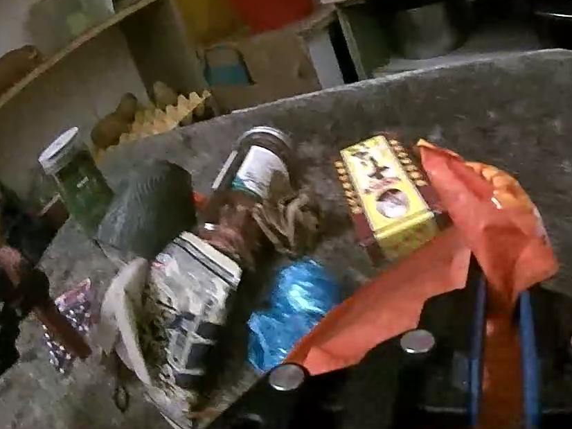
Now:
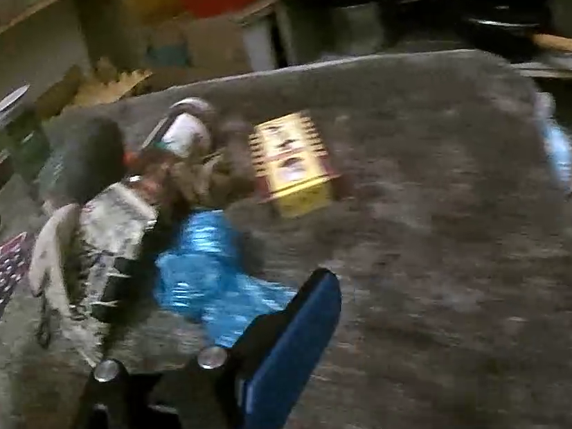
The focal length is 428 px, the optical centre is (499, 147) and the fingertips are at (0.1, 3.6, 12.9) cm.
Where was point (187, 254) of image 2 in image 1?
[283, 314]
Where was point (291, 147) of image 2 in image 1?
[385, 176]
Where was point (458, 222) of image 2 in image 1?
out of view
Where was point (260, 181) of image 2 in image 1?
[356, 219]
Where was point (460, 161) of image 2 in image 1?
out of view
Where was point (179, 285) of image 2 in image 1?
[278, 350]
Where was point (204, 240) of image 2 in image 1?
[302, 299]
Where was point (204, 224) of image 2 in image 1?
[299, 279]
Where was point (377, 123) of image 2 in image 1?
[476, 141]
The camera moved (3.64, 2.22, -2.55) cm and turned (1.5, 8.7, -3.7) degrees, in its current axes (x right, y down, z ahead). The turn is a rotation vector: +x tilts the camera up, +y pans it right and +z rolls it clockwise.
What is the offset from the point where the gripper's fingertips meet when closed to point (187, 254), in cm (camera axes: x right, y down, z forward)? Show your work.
Match in image 1: (283, 314)
Lens distortion: noticeable, but triangulation still works here
Corrected for the turn = (283, 314) rotated by (-1.5, -8.7, 3.7) degrees = (179, 326)
Parallax in y = 326 - 254 = 72 px
Pixels from centre = 326 - 147 = 179 px
Depth = (focal length × move down - pixels from centre × move ahead) / parallax = (428 × 2.22 - 179 × (-2.55)) / 72 = (950.16 - (-456.45)) / 72 = 1406.61 / 72 = 19.5 cm
Right of the camera ≈ -18.3 cm
Down from the camera ≈ 6.3 cm
From the fingertips = (right, down, depth) - fingertips = (-18.3, 6.3, 19.5) - (0.1, 3.6, 12.9) = (-18.4, 2.7, 6.6) cm
Between the fingers? no
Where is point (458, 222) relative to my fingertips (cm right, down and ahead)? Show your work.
Match in image 1: out of view, so can't triangulate
Depth by eye ≈ 26.3 cm
Right of the camera = (x - centre x) × depth / focal length = (458 - 499) × 26.3 / 428 = -2.5 cm
Down from the camera = (y - centre y) × depth / focal length = (222 - 147) × 26.3 / 428 = 4.6 cm
From the fingertips = (right, down, depth) - fingertips = (-2.5, 4.6, 26.3) - (0.1, 3.6, 12.9) = (-2.6, 1.0, 13.4) cm
Between the fingers? no
